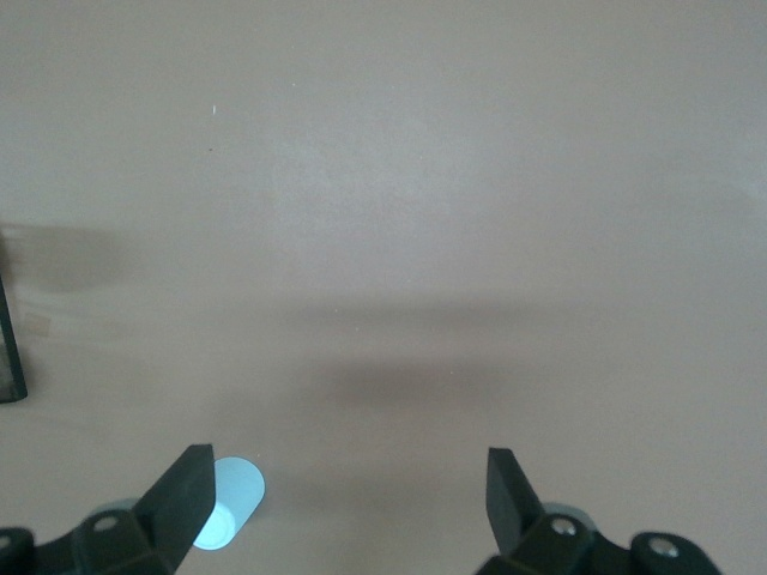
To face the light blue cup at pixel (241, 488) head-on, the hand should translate 15.2 cm to the left and 20.9 cm down.
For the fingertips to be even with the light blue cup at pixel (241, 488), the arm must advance 34.3 cm.
